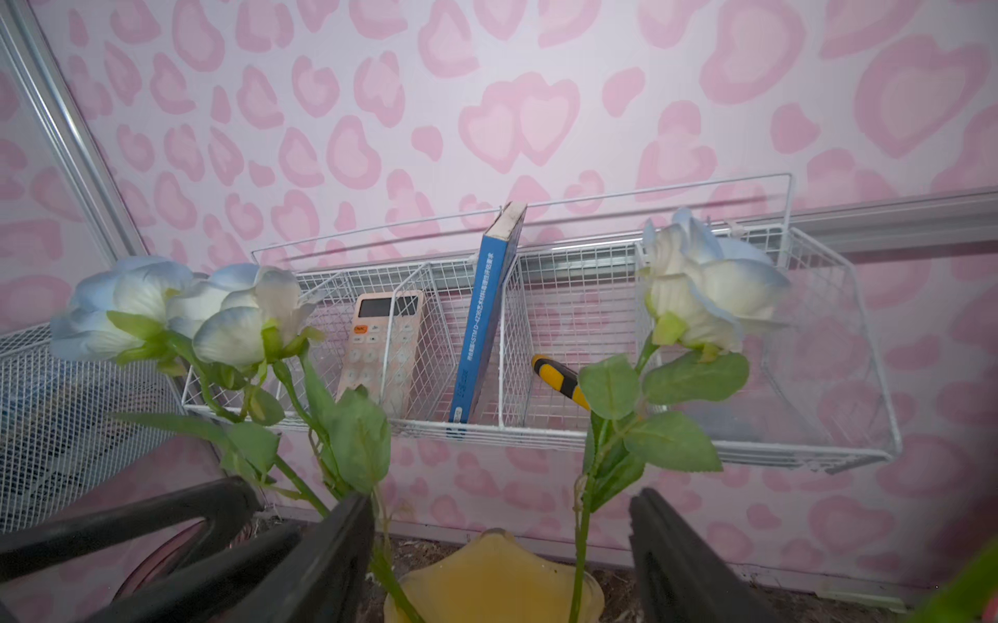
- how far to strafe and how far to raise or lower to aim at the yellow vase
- Left by 0.4 cm; down by 18.2 cm.
